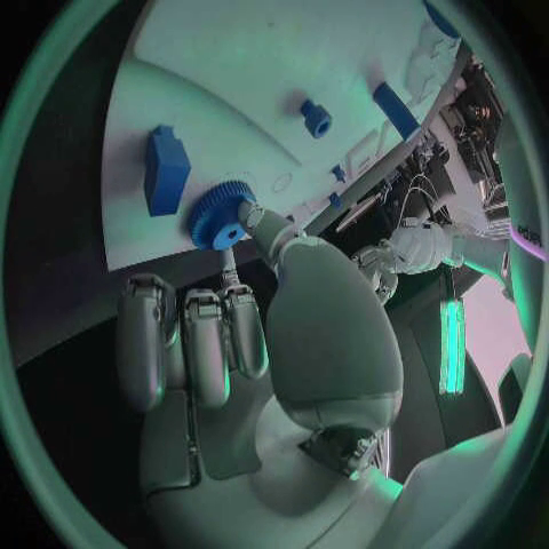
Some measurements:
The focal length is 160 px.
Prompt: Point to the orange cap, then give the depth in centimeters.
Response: orange cap not visible

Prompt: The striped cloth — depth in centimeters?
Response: not in this picture

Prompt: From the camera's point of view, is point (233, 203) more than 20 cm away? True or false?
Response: false

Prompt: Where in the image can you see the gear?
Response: (219, 214)

